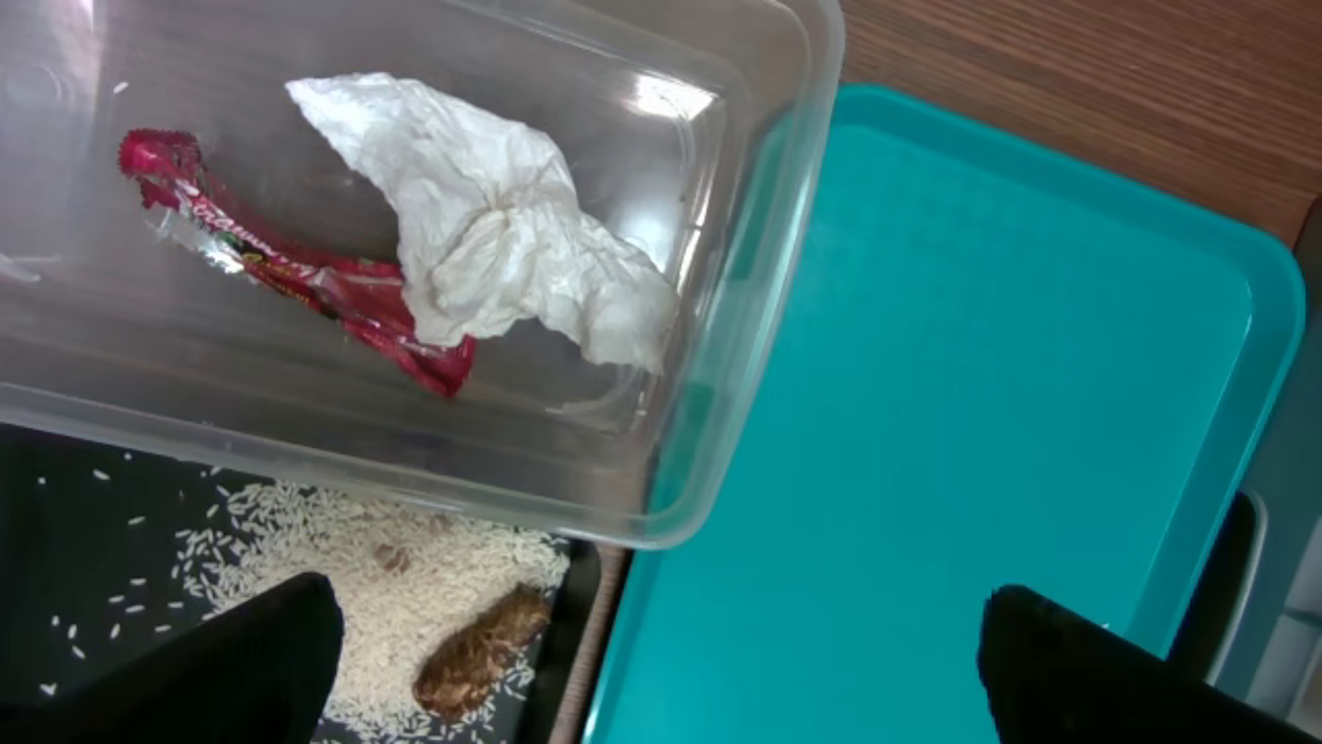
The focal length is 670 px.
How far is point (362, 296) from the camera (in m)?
0.259
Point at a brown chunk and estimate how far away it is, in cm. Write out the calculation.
Pixel: (476, 654)
Endpoints: (458, 631), (505, 669)
Apparent span = √((505 - 458)² + (669 - 631)²) = 60 px
Actual span ≈ 2.8 cm
Depth = focal length · actual span / apparent span = 670 · 2.8 / 60 = 31.3 cm
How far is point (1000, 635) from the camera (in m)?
0.091
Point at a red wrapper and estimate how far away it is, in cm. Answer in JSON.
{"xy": [352, 288], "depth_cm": 25.5}
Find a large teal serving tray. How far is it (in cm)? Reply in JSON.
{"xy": [1044, 321], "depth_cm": 34.0}
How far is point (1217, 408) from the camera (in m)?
0.362
